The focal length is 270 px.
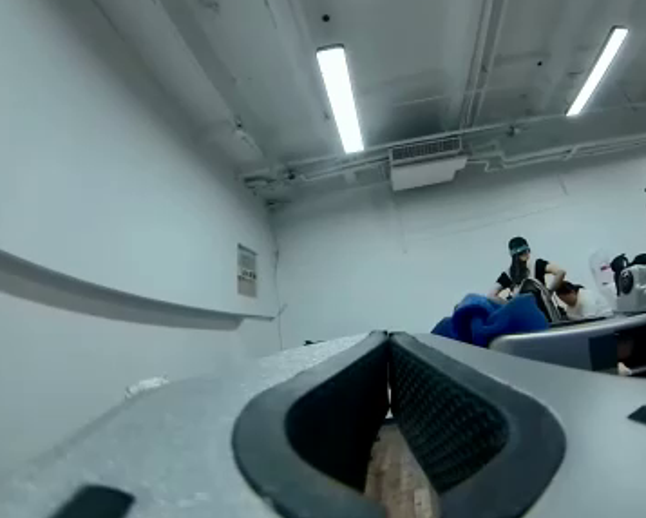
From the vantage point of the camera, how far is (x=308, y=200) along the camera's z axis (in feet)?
12.60

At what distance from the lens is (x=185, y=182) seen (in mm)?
2249

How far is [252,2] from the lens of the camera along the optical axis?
4.779ft

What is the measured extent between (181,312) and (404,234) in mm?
2594

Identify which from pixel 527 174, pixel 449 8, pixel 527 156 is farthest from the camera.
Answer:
pixel 527 174

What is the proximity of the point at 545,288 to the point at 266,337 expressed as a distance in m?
3.08

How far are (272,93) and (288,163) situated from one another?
0.79 metres

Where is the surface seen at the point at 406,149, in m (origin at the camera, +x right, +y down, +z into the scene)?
(0.923, -1.238, 2.810)

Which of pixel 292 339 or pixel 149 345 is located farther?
pixel 292 339

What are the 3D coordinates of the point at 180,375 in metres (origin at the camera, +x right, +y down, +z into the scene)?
(-1.118, 0.921, 2.079)

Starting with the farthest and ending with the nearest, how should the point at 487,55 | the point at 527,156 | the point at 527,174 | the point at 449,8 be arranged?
the point at 527,174, the point at 527,156, the point at 487,55, the point at 449,8

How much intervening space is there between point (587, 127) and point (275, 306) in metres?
5.24

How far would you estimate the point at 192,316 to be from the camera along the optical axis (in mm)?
2371

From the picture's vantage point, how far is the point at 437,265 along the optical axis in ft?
10.56

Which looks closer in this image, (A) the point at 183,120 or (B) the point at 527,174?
(A) the point at 183,120

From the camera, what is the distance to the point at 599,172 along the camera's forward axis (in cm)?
264.8

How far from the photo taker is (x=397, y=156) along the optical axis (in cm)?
289.3

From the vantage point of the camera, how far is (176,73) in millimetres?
1797

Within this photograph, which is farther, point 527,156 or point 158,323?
point 527,156

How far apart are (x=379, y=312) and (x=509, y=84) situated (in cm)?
324.3

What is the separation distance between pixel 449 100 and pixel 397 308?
2.58 m

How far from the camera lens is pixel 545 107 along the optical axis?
256.3 cm

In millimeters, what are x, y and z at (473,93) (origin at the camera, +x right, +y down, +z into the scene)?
(1580, -1768, 2271)
